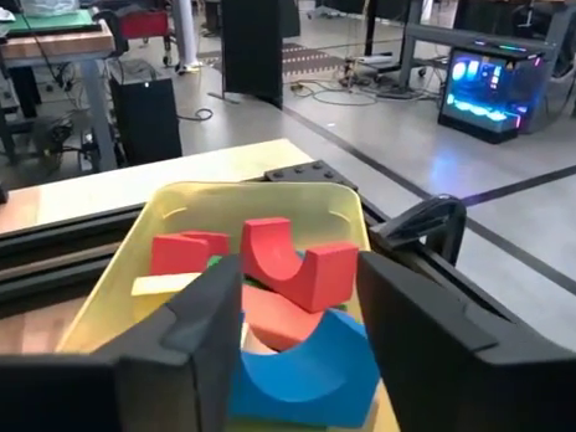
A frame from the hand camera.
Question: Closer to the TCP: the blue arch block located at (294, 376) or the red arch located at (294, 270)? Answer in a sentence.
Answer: Looking at the blue arch block located at (294, 376) and the red arch located at (294, 270), the one closer to the robot's fingers is the blue arch block.

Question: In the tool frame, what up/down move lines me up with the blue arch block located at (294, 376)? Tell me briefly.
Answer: It's 41 mm down in the gripper's frame.

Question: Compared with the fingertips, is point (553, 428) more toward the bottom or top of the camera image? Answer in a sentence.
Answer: Point (553, 428) is closer to the bottom edge than the fingertips.

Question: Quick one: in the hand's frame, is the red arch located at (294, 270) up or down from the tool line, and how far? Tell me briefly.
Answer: Go 44 mm down.

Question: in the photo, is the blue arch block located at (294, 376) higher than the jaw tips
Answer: No.

